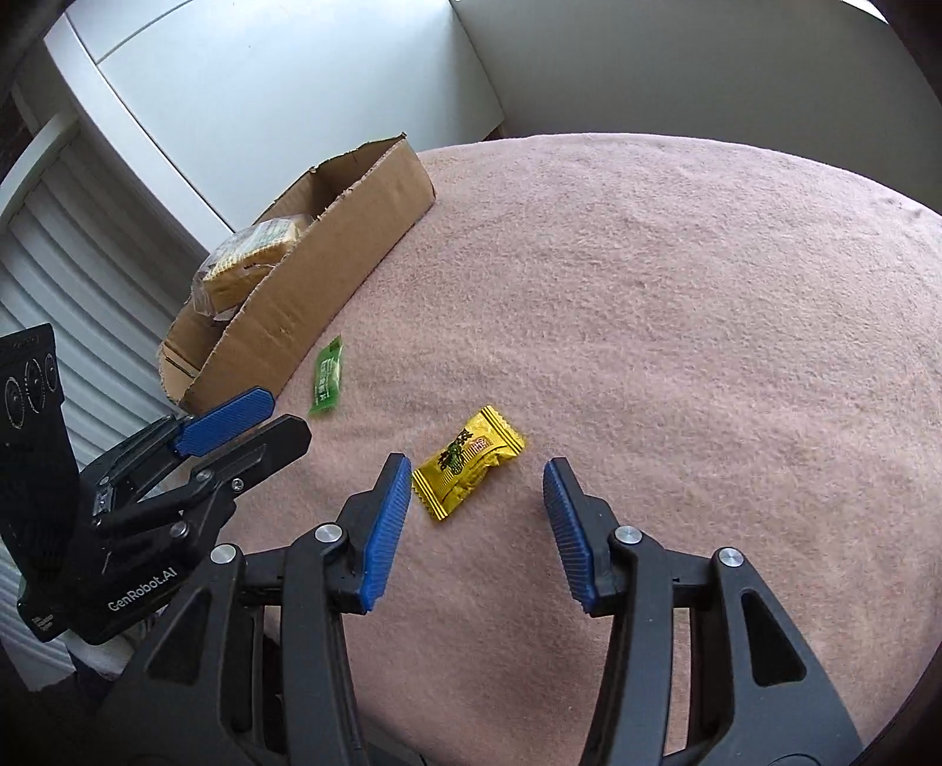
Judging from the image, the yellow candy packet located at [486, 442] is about two inches long.
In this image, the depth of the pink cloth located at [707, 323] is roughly five inches.
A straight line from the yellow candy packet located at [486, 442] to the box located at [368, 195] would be seven inches long.
